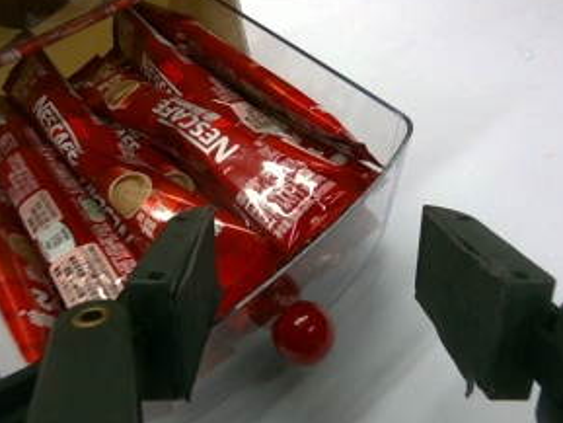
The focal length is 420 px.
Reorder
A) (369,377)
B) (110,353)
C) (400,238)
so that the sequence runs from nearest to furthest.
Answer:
(110,353) < (369,377) < (400,238)

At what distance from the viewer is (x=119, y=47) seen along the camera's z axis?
0.17 m

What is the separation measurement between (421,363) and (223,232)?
84 millimetres

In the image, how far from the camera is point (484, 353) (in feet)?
0.24

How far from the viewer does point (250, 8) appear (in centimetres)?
36.7

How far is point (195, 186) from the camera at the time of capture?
0.14 meters

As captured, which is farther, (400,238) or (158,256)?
(400,238)

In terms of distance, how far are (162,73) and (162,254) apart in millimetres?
101

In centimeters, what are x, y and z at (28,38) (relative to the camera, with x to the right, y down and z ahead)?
(-7.4, -5.1, 12.3)

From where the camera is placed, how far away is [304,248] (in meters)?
0.12

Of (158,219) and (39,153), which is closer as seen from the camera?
(158,219)

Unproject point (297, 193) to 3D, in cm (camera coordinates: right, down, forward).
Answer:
(0.5, -0.5, 12.7)

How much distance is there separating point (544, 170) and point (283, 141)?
127 mm

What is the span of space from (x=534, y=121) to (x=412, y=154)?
0.208 ft

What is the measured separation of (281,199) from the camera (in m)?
0.13

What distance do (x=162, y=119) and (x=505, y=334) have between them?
0.12m

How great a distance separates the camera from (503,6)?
11.35 inches

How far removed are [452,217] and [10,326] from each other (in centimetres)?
10.8

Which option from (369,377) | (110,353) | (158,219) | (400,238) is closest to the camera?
(110,353)

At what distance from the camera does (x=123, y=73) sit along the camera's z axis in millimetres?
163

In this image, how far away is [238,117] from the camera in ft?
0.47

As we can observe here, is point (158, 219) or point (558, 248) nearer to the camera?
point (158, 219)

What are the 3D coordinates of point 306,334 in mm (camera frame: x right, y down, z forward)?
(7, 33, 112)
